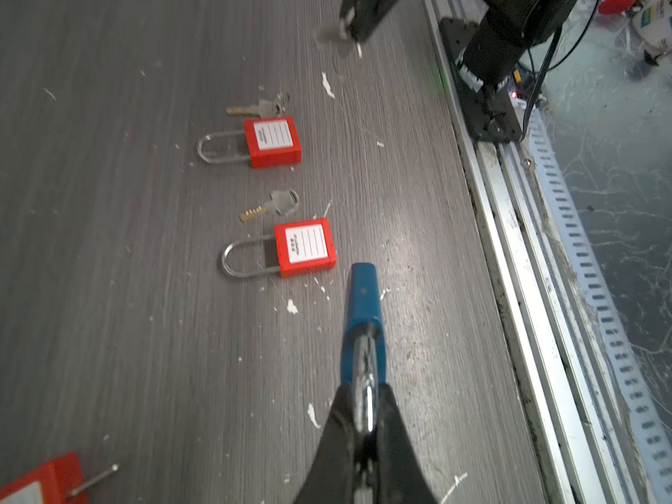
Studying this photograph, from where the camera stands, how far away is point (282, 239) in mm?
230

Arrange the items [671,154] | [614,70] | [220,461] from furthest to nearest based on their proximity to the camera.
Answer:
[614,70] → [671,154] → [220,461]

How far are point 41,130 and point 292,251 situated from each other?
230mm

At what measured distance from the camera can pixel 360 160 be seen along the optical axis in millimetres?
291

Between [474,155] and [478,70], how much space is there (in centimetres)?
10.5

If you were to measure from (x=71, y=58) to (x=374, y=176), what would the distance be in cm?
30.1

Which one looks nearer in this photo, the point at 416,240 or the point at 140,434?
the point at 140,434

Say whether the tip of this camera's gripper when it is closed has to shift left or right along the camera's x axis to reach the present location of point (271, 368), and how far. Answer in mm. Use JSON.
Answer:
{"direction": "left", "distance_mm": 55}

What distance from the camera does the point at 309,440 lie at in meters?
0.207

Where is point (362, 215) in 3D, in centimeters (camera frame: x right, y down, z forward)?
(2.8, -3.3, 27.0)

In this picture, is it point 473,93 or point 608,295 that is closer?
point 608,295

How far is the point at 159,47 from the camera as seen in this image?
30.0 centimetres

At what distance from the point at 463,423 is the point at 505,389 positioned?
50mm

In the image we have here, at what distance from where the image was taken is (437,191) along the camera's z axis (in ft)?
0.961

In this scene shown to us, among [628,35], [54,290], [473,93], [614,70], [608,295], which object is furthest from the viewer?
[628,35]

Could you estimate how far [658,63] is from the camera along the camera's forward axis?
1.451ft

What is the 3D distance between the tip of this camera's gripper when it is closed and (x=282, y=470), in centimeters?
14.3

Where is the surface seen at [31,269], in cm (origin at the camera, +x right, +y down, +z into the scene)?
(-21.1, 1.1, 22.0)

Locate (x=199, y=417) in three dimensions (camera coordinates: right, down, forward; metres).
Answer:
(-0.090, 0.103, 0.204)

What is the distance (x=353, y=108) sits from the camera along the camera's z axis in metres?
0.312

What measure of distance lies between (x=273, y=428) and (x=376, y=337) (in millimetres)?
157

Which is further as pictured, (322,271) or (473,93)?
(473,93)

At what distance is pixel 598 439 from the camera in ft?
0.752

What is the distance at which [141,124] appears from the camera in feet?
0.883

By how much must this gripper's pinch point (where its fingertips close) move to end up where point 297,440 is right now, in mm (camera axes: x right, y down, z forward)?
(-34, 76, 110)

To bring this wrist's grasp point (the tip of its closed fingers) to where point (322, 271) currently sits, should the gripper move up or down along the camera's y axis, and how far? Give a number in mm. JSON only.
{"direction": "up", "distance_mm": 32}

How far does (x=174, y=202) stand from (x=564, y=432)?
37.9 cm
